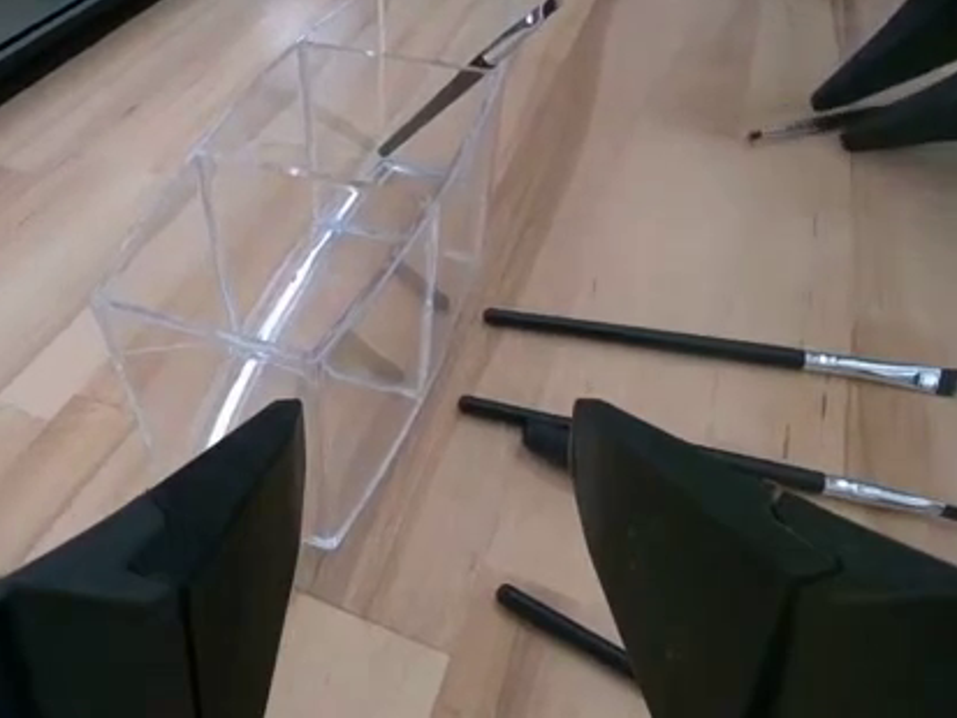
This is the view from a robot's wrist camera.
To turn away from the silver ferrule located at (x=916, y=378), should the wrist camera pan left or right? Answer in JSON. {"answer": "left"}
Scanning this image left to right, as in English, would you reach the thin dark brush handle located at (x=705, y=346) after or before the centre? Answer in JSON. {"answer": "after"}
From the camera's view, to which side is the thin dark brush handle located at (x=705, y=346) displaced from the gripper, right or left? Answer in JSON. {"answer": "right"}
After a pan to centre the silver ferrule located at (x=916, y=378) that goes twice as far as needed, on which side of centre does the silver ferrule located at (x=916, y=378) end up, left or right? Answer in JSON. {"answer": "left"}
